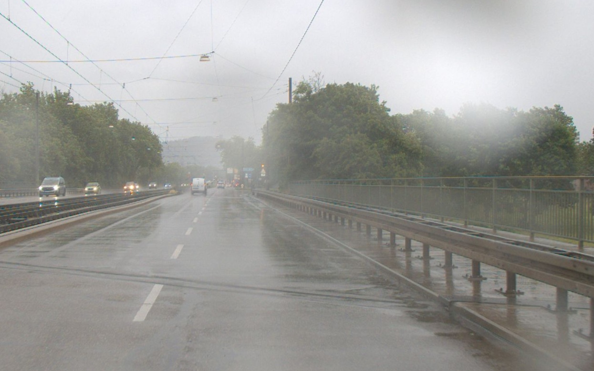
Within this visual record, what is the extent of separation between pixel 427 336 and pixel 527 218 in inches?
440

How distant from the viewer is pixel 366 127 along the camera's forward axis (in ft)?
237

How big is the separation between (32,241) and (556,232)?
450 inches

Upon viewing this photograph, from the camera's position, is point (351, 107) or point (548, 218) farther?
point (351, 107)

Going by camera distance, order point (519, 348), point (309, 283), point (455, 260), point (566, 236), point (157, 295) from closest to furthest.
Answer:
1. point (519, 348)
2. point (157, 295)
3. point (309, 283)
4. point (455, 260)
5. point (566, 236)

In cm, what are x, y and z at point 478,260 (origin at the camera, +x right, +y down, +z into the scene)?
(232, 92, 1009)

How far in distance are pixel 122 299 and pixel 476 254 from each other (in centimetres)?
460

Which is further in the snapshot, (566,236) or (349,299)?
(566,236)

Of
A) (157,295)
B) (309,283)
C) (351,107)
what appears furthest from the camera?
(351,107)

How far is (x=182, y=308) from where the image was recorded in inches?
362

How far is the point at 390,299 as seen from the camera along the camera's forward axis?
987 centimetres

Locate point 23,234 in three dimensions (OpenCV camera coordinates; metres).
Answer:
(-6.53, 1.12, 18.01)

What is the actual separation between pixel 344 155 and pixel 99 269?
5681 centimetres

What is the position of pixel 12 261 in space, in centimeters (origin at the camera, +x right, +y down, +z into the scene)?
(-502, 129, 1333)

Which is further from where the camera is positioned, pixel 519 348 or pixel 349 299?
pixel 349 299

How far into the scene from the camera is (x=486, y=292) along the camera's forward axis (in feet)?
33.0

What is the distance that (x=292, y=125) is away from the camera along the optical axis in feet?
245

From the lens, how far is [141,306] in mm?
9121

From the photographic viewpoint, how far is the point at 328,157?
70.1 metres

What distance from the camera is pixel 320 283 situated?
11349 millimetres

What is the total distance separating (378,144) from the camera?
71177 millimetres

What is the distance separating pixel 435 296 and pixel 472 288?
0.69m

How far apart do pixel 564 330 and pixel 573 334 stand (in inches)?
8.1
